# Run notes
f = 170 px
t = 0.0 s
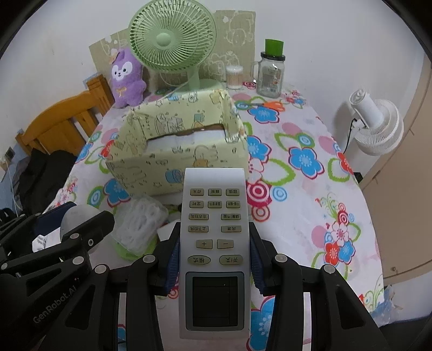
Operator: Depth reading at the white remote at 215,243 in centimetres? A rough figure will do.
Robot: 9 centimeters
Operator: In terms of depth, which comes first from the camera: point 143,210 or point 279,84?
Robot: point 143,210
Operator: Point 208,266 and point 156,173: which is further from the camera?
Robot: point 156,173
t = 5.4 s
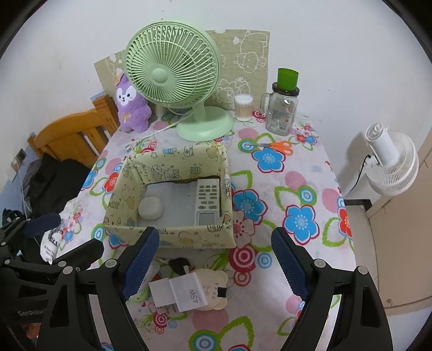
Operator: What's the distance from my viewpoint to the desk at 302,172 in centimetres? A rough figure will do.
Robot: 35 centimeters
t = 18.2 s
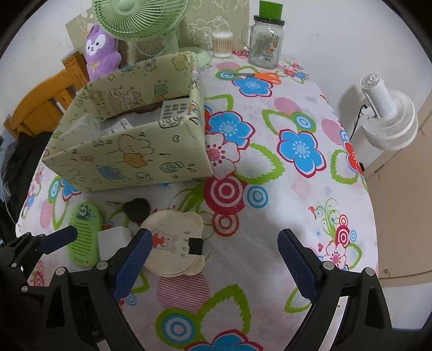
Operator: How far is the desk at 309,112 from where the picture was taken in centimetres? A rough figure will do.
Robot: 25 centimeters
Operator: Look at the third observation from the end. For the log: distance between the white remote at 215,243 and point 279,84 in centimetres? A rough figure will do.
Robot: 48 centimeters
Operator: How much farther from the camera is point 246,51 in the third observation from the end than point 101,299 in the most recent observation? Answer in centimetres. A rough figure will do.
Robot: 38 centimeters
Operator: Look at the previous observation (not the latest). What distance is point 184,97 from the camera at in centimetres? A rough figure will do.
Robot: 31 centimeters
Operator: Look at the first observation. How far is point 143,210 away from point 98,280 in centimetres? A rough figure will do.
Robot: 18 centimeters
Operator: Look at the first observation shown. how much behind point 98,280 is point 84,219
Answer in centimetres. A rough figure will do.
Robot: 5 centimeters
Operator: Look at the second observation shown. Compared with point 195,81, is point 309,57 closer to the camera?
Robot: nope
